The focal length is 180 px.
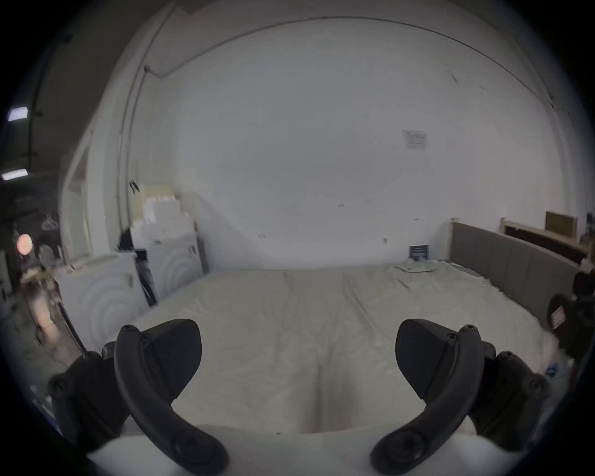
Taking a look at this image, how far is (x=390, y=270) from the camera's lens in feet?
3.565

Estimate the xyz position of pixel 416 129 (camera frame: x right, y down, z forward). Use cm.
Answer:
(95.7, -88.0, 102.2)

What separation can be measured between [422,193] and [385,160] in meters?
0.394

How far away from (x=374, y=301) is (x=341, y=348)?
343mm

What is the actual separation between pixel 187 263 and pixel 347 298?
49.08 inches

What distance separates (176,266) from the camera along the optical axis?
1.141 metres

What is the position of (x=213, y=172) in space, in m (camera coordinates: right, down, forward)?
(-0.764, -0.599, 1.406)

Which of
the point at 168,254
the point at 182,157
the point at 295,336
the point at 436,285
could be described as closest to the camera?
the point at 295,336

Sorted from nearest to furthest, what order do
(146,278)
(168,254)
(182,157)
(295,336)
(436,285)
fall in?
(295,336)
(436,285)
(146,278)
(168,254)
(182,157)

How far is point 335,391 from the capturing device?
0.353 meters

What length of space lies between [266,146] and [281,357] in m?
1.393

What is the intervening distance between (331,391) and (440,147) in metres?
1.718

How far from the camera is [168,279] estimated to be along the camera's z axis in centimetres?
104.5

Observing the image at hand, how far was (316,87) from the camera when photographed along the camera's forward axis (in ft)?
3.610

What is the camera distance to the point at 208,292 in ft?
3.228

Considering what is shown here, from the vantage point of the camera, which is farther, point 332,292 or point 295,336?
point 332,292

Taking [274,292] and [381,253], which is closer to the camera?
[274,292]

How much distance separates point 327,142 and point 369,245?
856mm

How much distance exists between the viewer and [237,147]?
4.337 feet

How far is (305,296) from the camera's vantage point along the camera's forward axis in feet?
2.962

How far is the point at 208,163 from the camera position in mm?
1397

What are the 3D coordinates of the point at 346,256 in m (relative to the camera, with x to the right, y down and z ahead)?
(0.378, 0.136, 1.333)

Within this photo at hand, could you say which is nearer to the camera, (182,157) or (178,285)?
(178,285)
